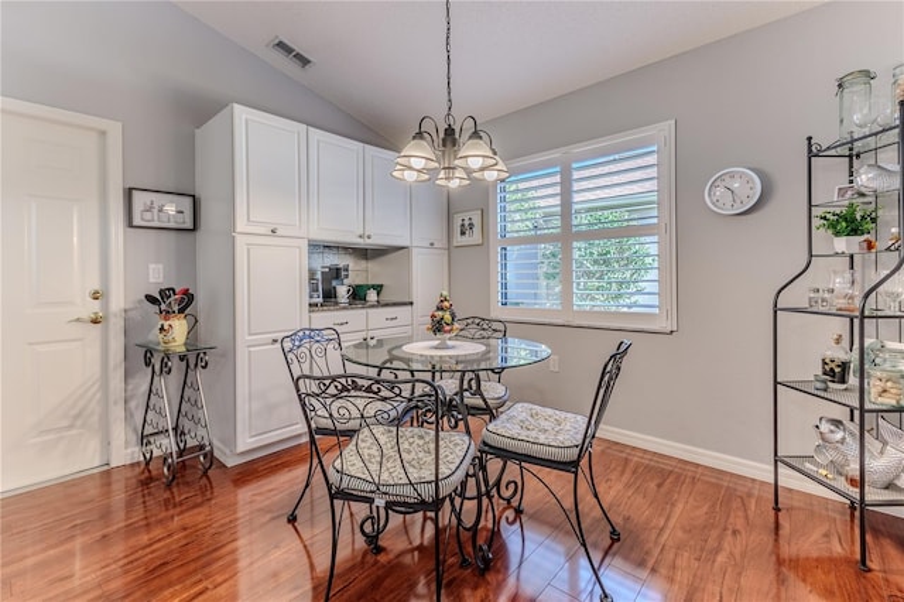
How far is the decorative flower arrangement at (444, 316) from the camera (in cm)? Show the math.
Endpoints: (442, 291), (442, 334)
True size ~ 21.8 cm
Size in the image = 334 - 291 = 43 px
Focal length ~ 420 px
Distance = focal length * true size / size in the image = 420 * 21.8 / 43 = 212.9 cm
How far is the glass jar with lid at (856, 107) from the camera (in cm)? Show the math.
Endpoints: (856, 70), (856, 136)
True size ~ 30.2 cm
Size in the image = 136 - 70 = 66 px
Distance = focal length * true size / size in the image = 420 * 30.2 / 66 = 192.2 cm
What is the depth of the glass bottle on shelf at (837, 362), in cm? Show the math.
Endpoints: (838, 333), (838, 386)
True size ~ 24.8 cm
Size in the image = 386 - 333 = 53 px
Distance = focal length * true size / size in the image = 420 * 24.8 / 53 = 196.5 cm
